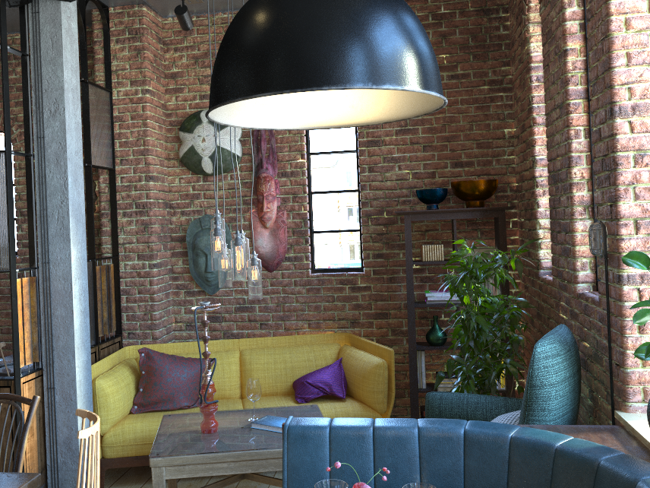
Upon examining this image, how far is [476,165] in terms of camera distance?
16.5 ft

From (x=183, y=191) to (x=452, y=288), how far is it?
7.84ft

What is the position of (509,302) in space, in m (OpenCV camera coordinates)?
(1.04, 0.33, 3.88)

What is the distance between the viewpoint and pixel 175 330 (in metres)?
5.35

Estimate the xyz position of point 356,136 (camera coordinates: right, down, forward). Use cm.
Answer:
(24, -84, 520)

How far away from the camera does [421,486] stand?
1.98 m

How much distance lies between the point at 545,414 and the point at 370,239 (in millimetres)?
2543

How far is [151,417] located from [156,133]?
6.93 feet

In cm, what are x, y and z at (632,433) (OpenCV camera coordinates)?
(113, 69, 255)

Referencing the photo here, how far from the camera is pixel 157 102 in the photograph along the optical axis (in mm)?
5112

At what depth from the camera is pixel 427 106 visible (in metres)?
1.56

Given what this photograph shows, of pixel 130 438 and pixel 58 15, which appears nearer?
pixel 58 15

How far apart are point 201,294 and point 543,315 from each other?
2.56 meters

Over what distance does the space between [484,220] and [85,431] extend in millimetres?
3611

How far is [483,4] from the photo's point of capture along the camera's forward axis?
16.3 feet

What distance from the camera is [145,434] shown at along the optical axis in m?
4.22

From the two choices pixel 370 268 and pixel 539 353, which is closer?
pixel 539 353

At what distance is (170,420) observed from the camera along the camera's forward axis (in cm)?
387

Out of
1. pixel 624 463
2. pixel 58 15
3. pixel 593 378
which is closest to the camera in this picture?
pixel 624 463

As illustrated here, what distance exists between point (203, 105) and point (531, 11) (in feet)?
8.19

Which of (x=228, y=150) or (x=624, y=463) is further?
(x=228, y=150)

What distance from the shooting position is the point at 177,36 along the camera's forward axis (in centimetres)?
526

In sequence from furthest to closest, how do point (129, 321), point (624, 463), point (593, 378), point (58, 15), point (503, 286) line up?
point (129, 321)
point (503, 286)
point (58, 15)
point (593, 378)
point (624, 463)
